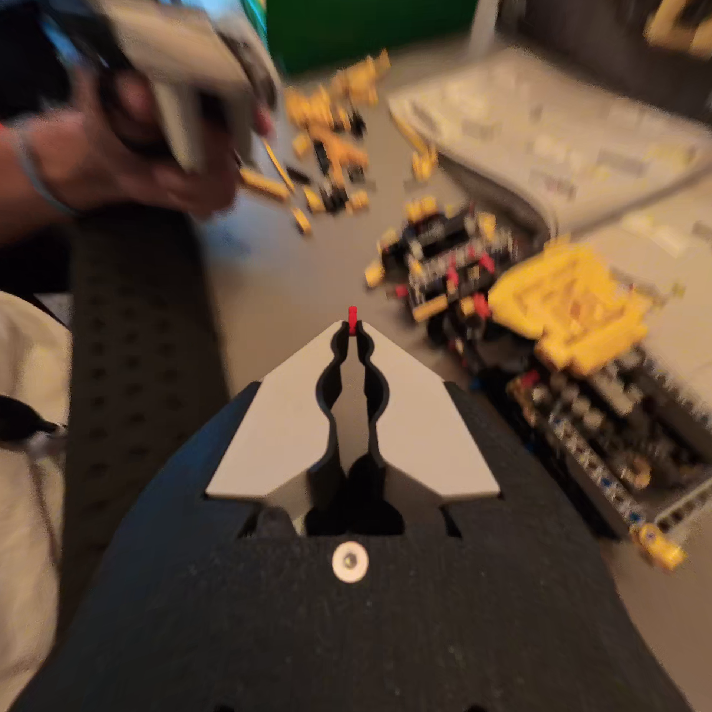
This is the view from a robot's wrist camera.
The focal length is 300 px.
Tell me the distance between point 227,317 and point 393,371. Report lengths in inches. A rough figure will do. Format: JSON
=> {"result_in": 7}
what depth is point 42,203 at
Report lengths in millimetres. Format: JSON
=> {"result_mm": 250}
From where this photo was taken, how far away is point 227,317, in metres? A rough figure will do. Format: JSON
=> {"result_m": 0.24}
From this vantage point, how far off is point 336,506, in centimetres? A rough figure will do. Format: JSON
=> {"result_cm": 18}
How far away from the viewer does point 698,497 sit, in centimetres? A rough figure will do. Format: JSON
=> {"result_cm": 14}
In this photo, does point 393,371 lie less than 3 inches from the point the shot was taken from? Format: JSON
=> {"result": false}
